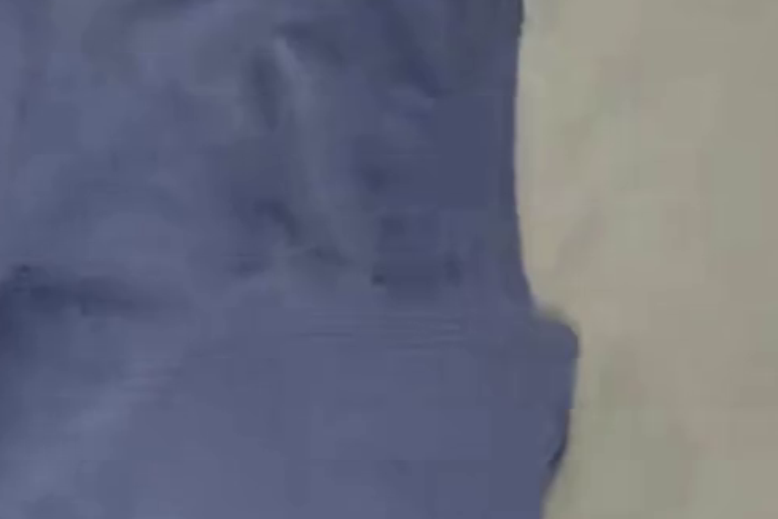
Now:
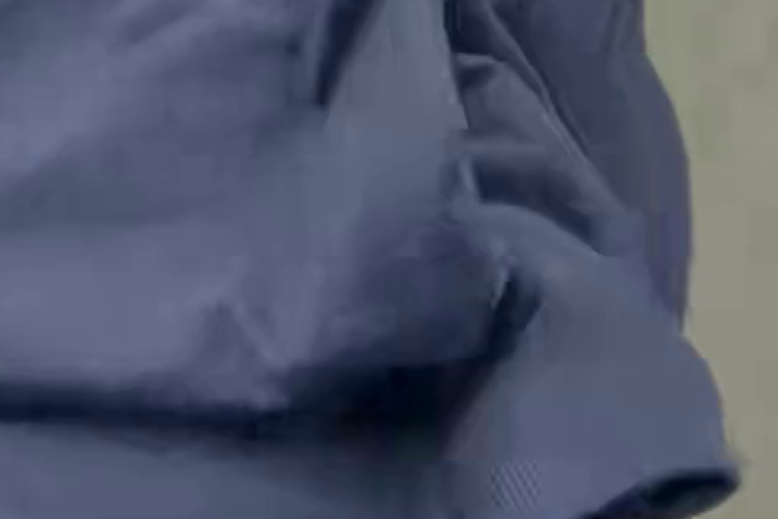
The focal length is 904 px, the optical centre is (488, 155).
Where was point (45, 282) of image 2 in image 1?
[234, 64]
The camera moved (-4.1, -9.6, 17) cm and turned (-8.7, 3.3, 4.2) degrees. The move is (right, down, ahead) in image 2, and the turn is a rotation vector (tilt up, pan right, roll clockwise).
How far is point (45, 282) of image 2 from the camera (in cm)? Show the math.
Match in image 1: (234, 64)
Lens distortion: too large to triangulate
Depth by eye ~ 14.1 cm
